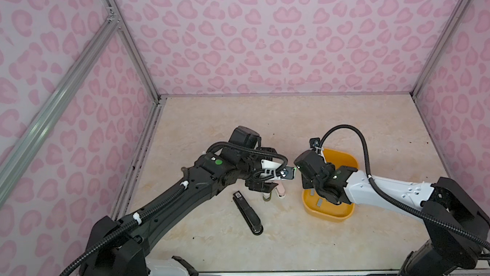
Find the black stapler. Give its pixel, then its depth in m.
(251, 217), 0.848 m
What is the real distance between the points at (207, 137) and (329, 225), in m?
0.56
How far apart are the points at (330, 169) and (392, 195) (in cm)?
19.2
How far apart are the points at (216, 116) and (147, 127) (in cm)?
31.1
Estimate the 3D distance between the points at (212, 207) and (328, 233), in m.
0.39
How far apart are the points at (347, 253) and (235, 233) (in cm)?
34.6
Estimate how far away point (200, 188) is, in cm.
52.4
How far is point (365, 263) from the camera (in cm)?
80.1
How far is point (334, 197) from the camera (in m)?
0.63
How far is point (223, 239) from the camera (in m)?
0.84
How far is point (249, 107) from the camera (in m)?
1.19
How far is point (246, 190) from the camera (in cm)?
94.4
